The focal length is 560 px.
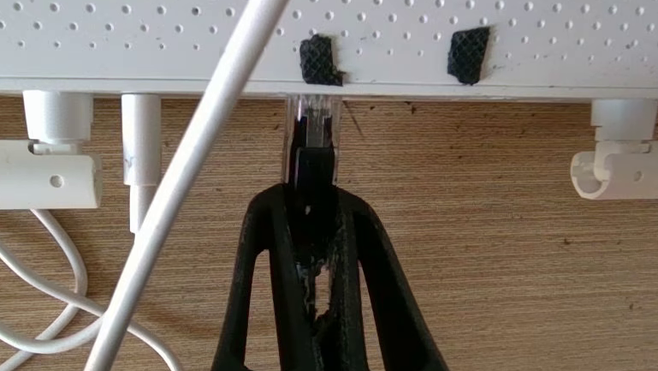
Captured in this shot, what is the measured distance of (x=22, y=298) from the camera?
130 millimetres

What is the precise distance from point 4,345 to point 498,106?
141 millimetres

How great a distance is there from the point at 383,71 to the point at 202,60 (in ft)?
0.115

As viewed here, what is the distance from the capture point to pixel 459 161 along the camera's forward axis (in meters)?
0.155

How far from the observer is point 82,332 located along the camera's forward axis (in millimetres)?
132

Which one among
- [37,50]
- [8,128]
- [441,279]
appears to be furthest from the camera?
[441,279]

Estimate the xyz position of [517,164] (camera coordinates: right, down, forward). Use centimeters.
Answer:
(5.1, -0.5, 15.9)

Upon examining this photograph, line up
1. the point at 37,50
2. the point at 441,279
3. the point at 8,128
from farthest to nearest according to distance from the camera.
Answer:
1. the point at 441,279
2. the point at 8,128
3. the point at 37,50

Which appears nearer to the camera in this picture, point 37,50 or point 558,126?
point 37,50

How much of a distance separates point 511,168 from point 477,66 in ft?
0.171

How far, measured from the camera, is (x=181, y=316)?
0.472 feet

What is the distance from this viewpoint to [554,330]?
16.9 centimetres

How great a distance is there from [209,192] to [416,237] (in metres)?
0.057

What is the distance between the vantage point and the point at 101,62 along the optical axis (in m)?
0.101

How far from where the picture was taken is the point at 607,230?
0.170m

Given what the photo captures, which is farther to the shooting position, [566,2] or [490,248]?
[490,248]

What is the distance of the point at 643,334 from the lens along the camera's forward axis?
17.7cm

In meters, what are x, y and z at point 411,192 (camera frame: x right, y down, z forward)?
(0.022, 0.002, 0.153)

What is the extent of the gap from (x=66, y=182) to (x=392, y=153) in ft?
0.265

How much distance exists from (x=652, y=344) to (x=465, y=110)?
0.096 meters

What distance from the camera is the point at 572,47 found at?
120 millimetres

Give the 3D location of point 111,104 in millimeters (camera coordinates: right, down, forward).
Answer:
(-52, -20, 131)
